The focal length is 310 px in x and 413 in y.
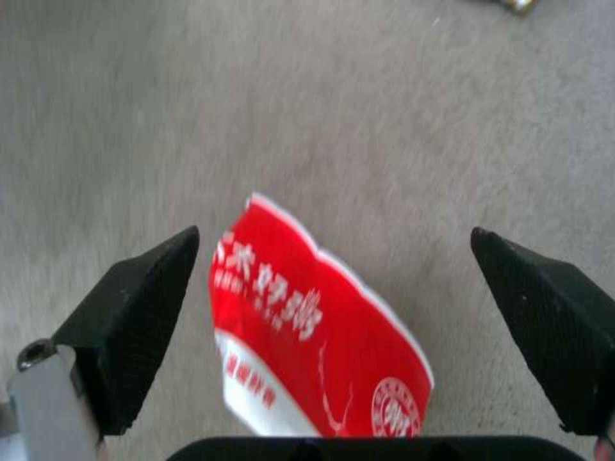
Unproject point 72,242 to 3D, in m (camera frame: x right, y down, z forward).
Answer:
(-0.174, 0.007, 0.229)

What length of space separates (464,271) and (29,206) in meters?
0.330

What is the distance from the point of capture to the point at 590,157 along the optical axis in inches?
9.97

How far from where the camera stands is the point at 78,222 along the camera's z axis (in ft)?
0.757

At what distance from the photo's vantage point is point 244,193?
23.8 cm

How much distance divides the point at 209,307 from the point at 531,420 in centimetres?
24.6

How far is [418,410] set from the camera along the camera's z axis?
219 millimetres

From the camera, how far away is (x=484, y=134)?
25.2 centimetres

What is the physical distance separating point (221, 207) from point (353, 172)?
104 mm

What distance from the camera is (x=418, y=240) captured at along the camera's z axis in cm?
24.0

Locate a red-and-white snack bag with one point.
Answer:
(314,332)

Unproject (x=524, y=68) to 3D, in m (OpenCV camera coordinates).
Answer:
(0.182, -0.103, 0.260)

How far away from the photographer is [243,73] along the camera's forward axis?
0.823 ft

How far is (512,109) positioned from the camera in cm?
25.5

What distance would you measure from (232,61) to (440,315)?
0.728ft
